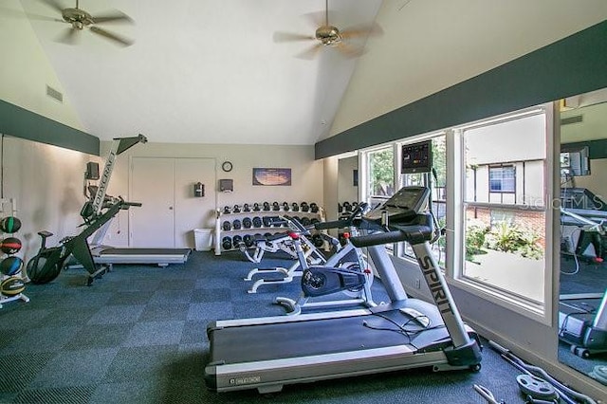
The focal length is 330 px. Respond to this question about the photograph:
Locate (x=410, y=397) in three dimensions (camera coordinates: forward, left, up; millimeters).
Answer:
(2354, -752, -1380)

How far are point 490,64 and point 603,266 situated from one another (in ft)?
6.19

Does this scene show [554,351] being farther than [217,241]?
No

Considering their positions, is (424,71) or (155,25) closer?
(424,71)

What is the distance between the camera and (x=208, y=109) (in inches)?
264

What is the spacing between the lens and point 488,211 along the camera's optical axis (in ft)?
11.4

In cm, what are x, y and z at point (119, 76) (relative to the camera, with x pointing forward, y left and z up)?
(576, 318, 217)

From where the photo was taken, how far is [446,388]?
246 centimetres

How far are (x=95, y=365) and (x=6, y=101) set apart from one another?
3.92m

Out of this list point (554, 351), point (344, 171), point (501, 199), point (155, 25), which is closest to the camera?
point (554, 351)

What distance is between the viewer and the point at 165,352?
9.82ft

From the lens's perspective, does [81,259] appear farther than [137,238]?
No

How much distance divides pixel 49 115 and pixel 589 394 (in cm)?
754

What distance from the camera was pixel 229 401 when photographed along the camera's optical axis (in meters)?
2.30

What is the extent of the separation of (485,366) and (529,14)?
9.34ft

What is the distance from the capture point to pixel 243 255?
7242mm

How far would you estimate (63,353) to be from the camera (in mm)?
2959

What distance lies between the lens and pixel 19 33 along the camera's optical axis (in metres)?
4.66

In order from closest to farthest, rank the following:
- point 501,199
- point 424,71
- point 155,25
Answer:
point 501,199
point 424,71
point 155,25

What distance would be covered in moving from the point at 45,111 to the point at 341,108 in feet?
16.7

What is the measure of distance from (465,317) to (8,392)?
3976 mm

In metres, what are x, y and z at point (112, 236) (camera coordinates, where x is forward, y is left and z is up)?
(7.53, 4.31, -0.78)

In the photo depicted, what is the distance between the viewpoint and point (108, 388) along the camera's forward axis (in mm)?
2447
